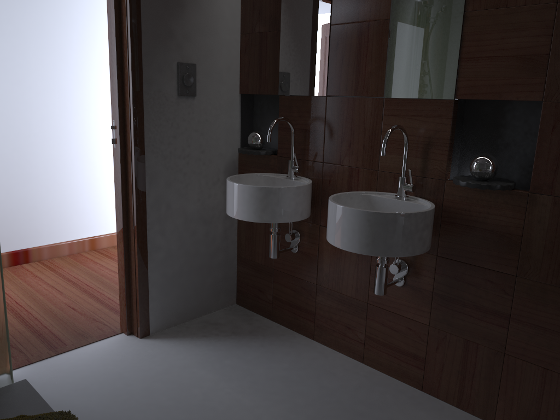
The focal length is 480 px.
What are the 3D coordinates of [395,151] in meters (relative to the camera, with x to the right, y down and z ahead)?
(0.50, -0.25, 2.09)

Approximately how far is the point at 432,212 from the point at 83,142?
2.89m

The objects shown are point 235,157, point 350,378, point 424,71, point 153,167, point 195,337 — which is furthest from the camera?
point 235,157

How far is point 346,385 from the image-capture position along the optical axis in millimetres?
2189

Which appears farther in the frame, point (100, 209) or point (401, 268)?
point (100, 209)

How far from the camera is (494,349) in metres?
1.90

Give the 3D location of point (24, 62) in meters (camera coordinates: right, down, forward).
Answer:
(-1.76, -1.02, 3.35)

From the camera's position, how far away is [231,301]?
2.97m

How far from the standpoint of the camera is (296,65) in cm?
241

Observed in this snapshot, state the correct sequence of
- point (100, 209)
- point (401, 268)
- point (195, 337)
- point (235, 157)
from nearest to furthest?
point (401, 268), point (195, 337), point (235, 157), point (100, 209)

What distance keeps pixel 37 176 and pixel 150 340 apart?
69.2 inches

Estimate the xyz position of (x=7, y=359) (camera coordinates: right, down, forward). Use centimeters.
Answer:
(-75, 41, 134)

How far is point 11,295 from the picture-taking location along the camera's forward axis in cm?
301

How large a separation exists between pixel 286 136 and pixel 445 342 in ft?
4.09

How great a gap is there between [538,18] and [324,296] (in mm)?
1525

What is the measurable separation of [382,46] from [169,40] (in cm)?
102

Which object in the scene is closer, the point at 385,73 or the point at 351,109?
the point at 385,73

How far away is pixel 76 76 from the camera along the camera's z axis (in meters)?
3.62

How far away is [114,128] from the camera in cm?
236

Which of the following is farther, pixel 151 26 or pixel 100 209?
pixel 100 209

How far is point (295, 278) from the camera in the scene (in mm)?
2619

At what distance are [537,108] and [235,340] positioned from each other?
1767 mm

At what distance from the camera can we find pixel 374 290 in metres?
2.05
